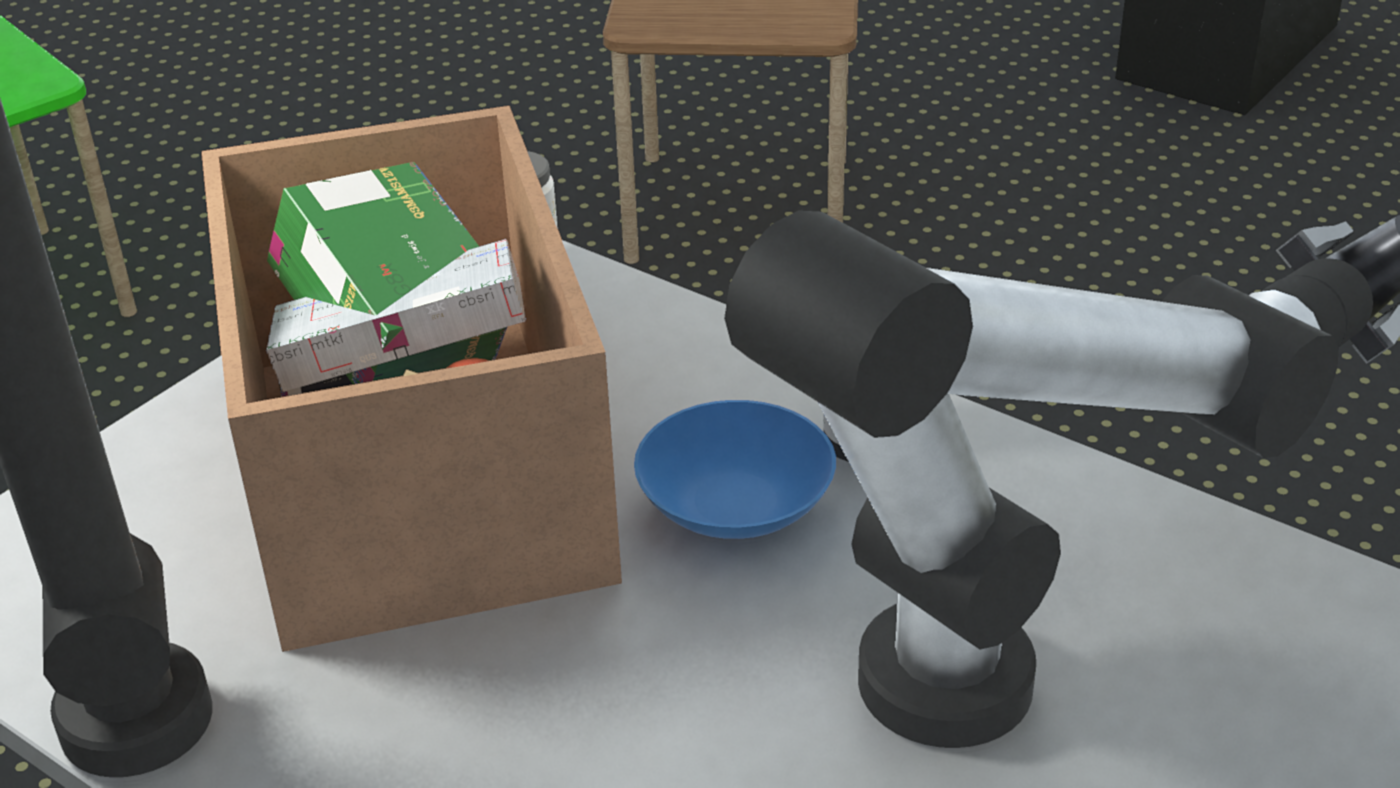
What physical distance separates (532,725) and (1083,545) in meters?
0.455

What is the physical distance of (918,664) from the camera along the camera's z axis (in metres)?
1.255

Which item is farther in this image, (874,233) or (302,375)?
(874,233)

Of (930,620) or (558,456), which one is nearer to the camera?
(930,620)

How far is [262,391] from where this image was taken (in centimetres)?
152.7

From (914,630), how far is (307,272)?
0.545 m

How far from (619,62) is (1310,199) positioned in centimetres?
138.6

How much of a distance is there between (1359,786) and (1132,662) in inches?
6.94

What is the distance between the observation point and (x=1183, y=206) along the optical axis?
350.9cm

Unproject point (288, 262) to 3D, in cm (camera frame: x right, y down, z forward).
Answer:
(-32.4, -10.3, 142.8)

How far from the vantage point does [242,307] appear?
1440 millimetres

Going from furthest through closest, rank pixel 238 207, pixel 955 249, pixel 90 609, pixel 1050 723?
pixel 955 249, pixel 238 207, pixel 1050 723, pixel 90 609

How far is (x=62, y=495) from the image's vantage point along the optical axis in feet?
3.713

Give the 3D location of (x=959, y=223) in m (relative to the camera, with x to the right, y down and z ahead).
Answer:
(0.498, -0.327, 3.482)

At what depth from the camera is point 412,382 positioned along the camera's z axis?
1.246 m

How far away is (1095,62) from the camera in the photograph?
157.50 inches

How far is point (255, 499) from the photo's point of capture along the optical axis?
4.148ft

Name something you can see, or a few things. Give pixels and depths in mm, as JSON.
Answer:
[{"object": "box", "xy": [422, 315], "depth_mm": 1343}]
